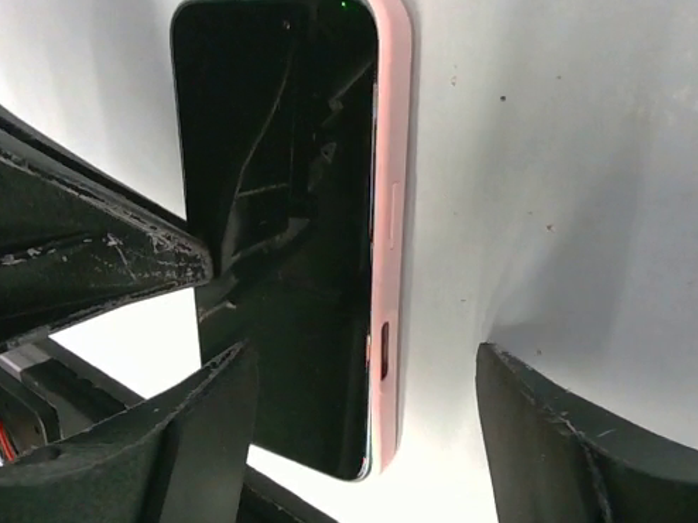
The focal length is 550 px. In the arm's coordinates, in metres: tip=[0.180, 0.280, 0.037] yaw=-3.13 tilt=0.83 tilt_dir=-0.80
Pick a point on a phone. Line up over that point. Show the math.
Phone: pixel (294, 68)
Going straight down, the gripper lands at: (399, 335)
Gap right in the picture ≈ -0.025 m
Gap up in the picture ≈ 0.073 m
Picture right, in the arm's axes = (cos(yaw), sin(yaw)) = (cos(-3.13), sin(-3.13)) = (-1.000, -0.012)
Picture up, in the arm's axes = (-sin(yaw), cos(yaw)) = (0.012, -1.000)
Move = gap right × picture right + gap up × picture up = -0.025 × (-1.000, -0.012) + 0.073 × (0.012, -1.000) = (0.026, -0.073) m
Target = tip + move = (0.180, 0.280) + (0.026, -0.073) = (0.206, 0.207) m
Distance to move = √(0.026² + (-0.073)²) = 0.077 m
Already lined up (within 0.02 m)? 0.077 ≥ 0.02, so no
